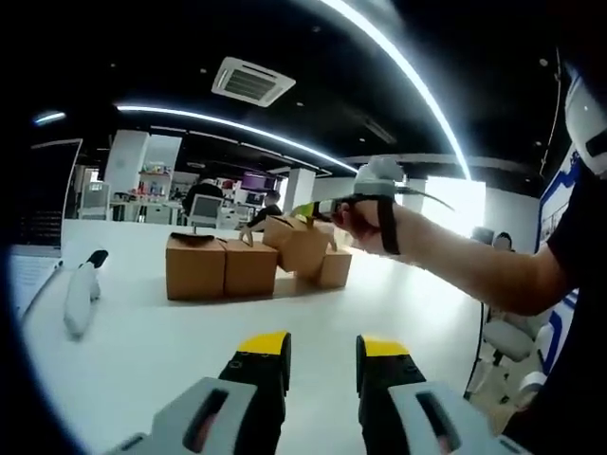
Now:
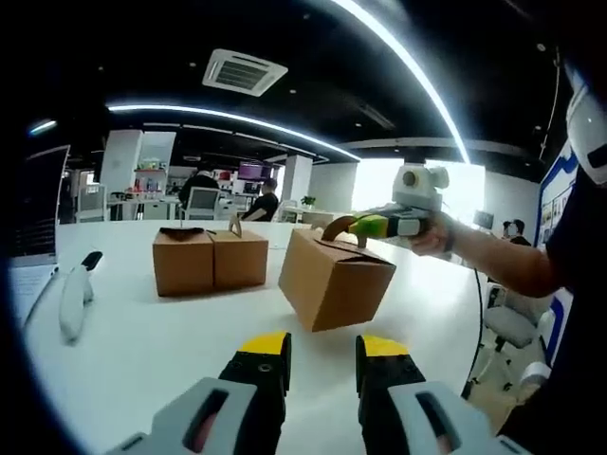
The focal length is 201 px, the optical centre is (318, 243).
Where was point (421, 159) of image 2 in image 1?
[423, 175]
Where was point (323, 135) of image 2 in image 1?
[327, 148]
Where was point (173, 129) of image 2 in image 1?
[179, 134]
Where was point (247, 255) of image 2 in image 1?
[257, 265]
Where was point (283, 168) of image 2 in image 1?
[286, 180]
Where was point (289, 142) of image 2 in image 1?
[293, 154]
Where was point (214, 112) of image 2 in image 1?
[221, 120]
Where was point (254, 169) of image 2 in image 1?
[258, 179]
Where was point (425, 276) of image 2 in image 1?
[425, 291]
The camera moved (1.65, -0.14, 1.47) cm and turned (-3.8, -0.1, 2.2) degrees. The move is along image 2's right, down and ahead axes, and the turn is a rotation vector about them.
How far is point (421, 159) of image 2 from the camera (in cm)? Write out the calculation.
Same point in image 1: (423, 175)
Lens distortion: too large to triangulate
Estimated depth ≈ 413.2 cm
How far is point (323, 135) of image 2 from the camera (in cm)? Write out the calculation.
Same point in image 1: (327, 148)
Lens distortion: too large to triangulate
Estimated depth ≈ 422.8 cm
